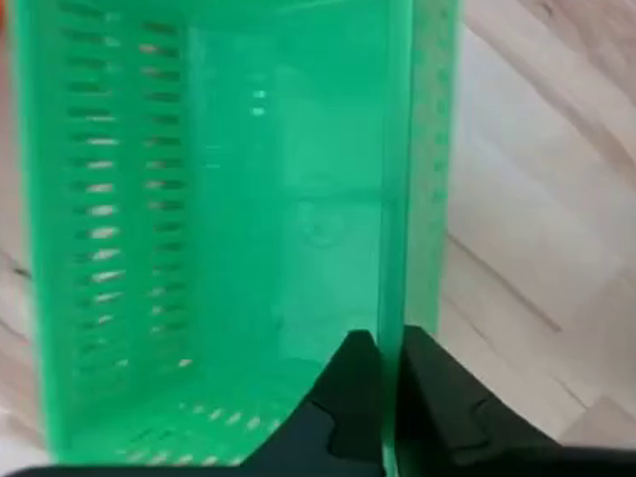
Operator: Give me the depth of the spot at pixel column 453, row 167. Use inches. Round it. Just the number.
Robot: 8
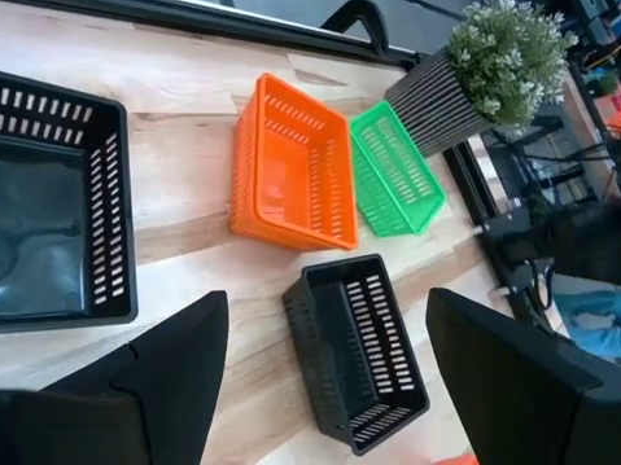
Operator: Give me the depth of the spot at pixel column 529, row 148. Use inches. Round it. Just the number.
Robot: 115
